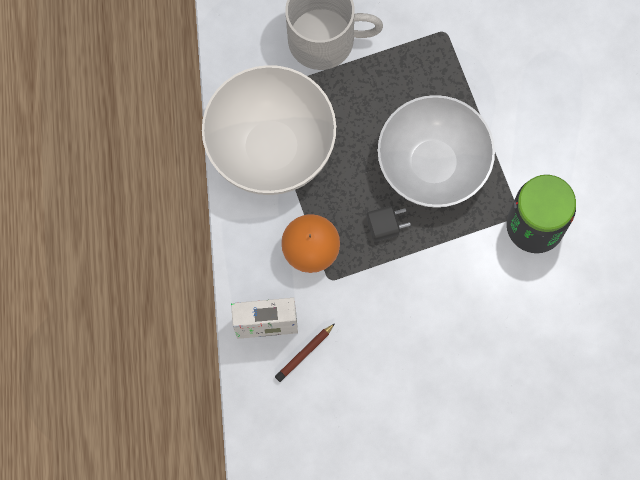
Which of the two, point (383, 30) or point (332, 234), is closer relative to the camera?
point (332, 234)

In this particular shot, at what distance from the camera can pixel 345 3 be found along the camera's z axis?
185.6 cm

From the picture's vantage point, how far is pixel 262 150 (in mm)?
1866

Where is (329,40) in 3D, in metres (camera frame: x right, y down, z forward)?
(0.012, -0.247, 1.807)

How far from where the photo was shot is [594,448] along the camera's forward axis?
1772mm

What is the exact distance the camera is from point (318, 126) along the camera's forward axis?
185.2cm

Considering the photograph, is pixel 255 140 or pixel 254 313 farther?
pixel 255 140

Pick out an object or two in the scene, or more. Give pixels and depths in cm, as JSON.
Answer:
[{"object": "jar", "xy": [541, 213], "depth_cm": 172.7}, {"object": "pen", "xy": [303, 353], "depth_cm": 179.5}]

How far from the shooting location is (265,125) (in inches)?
73.81

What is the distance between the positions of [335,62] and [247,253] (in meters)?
0.273

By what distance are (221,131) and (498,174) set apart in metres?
0.356

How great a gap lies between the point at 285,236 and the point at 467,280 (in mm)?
236

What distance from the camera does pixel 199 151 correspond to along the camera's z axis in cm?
269.1

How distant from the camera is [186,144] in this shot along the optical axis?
2695mm

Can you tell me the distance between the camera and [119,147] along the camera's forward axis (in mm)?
2695

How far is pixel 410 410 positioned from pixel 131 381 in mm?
917

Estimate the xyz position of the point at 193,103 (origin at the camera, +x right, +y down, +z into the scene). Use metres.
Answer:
(-0.235, -0.253, 2.715)
